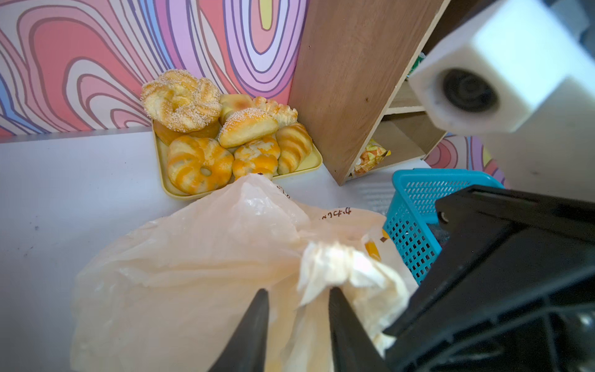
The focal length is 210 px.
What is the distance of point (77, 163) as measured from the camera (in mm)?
326

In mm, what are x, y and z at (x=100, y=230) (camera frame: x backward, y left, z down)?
(-274, 264, 59)

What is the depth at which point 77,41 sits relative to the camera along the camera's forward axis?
0.31 m

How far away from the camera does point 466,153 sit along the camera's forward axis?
1.842 feet

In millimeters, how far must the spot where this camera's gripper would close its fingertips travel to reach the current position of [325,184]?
350

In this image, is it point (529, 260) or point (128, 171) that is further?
point (128, 171)

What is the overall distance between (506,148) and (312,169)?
35.8 centimetres

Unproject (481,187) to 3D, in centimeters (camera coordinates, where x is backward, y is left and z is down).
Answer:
(-12.0, -10.5, 0.2)

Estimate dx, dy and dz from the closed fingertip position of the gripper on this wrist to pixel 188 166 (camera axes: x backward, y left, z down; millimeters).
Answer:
(-232, 173, -75)

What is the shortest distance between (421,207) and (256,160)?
33.8 cm

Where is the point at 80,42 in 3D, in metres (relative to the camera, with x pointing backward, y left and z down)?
(-0.315, 0.333, -0.199)

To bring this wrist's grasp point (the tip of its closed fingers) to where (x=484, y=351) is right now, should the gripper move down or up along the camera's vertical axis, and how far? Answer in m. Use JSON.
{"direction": "down", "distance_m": 0.018}

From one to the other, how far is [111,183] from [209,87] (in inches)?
8.35

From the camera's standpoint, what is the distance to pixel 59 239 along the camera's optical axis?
10.10 inches

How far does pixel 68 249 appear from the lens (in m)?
0.25

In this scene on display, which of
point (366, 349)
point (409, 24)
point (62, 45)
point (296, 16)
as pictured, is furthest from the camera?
point (296, 16)

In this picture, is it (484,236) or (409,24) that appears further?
(409,24)

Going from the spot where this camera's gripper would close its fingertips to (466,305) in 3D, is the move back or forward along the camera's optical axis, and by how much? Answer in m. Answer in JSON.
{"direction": "back", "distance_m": 0.021}

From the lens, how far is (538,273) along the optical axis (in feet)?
0.21

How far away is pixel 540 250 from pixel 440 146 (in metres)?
0.65

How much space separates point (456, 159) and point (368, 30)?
1.492 feet

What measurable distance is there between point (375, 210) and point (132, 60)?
0.51 meters

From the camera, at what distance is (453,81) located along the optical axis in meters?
0.07

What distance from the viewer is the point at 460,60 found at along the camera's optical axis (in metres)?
0.06

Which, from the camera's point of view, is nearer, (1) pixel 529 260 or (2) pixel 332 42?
(1) pixel 529 260

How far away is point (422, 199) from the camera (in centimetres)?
40.5

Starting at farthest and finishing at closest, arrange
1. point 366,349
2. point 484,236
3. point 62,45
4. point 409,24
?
1. point 62,45
2. point 409,24
3. point 484,236
4. point 366,349
